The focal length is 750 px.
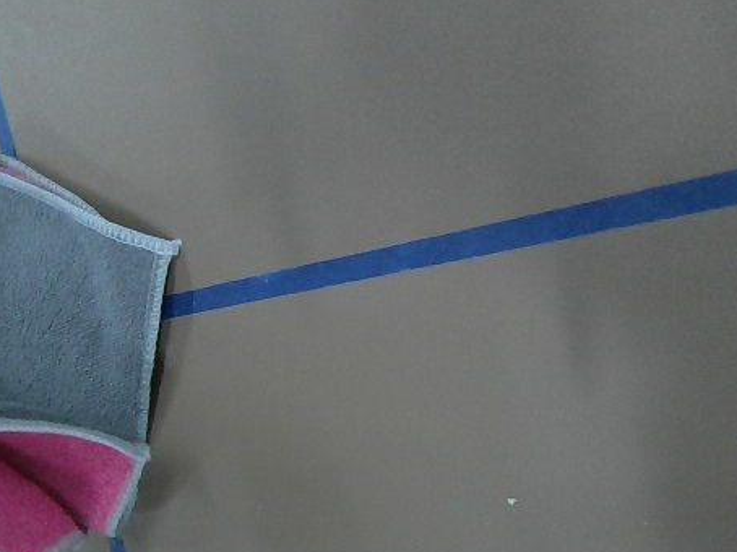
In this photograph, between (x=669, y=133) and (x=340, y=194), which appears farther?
(x=340, y=194)

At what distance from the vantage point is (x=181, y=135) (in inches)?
12.09

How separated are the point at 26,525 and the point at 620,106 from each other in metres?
0.28

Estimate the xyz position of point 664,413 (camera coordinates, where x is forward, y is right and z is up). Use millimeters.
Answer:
(240, 95, -44)

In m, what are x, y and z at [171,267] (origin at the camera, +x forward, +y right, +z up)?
(0.320, -0.084, 0.004)

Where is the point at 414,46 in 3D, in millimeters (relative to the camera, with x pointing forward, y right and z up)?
(258, 16, 78)

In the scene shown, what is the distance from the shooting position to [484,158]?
25.3 centimetres

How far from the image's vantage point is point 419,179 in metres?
0.27

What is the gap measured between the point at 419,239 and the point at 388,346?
0.04m

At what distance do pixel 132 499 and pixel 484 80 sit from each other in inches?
9.66

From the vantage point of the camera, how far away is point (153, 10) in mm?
303

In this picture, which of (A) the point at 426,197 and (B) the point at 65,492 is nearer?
(A) the point at 426,197

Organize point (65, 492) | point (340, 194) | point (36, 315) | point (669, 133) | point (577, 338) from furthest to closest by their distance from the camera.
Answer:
point (36, 315) → point (65, 492) → point (340, 194) → point (577, 338) → point (669, 133)

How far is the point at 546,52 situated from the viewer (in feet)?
0.79

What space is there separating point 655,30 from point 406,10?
0.265ft

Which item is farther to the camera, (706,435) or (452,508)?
(452,508)

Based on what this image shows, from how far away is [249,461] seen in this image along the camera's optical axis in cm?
31.8

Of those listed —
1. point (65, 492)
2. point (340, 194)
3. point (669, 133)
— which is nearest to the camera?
point (669, 133)

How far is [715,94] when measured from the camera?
220mm

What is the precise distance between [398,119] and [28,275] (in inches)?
7.83

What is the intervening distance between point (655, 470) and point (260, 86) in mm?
196

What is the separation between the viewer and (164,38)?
0.994ft

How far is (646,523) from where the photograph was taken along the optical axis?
248mm
